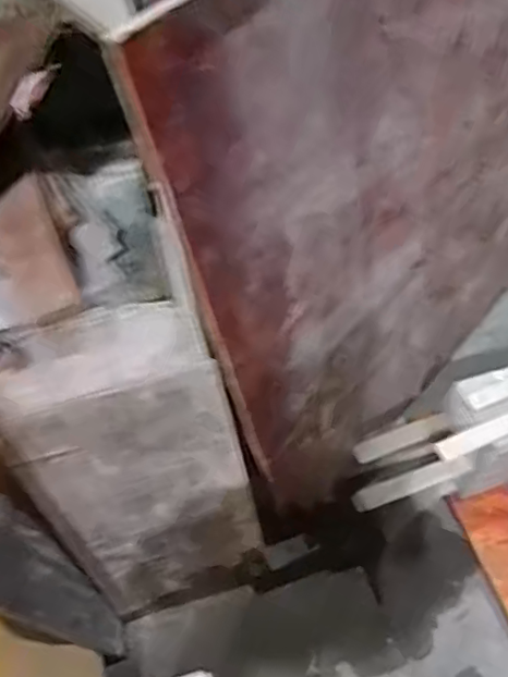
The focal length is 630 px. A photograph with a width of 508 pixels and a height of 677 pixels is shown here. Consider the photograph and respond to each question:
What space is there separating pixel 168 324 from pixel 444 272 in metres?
0.73

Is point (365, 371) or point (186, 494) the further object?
point (365, 371)

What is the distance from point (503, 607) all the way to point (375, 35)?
0.90 metres

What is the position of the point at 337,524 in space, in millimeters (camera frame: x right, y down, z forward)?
(178, 395, 1268)

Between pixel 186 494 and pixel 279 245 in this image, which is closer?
pixel 279 245

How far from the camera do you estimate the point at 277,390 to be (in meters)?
1.04

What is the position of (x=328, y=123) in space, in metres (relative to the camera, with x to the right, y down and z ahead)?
(0.102, -0.271, 0.854)

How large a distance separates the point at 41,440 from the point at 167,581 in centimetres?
43.7

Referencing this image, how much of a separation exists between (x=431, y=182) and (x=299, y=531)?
730 mm

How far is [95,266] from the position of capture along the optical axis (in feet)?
2.65

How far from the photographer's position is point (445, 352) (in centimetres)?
152.7

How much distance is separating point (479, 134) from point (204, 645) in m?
1.10

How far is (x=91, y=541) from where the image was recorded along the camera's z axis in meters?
1.02

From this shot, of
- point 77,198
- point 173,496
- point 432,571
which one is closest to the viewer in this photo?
point 77,198

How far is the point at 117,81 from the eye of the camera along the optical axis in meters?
0.64

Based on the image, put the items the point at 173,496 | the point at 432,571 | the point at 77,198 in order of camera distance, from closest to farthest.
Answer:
the point at 77,198 < the point at 173,496 < the point at 432,571

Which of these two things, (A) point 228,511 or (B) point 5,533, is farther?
(A) point 228,511

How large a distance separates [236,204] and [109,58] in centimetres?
20.9

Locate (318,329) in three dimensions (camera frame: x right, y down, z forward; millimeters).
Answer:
(112, -9, 1048)

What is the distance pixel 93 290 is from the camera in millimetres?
797

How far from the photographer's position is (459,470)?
103.4 centimetres

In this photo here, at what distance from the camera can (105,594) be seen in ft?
3.64

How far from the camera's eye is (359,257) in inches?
40.77
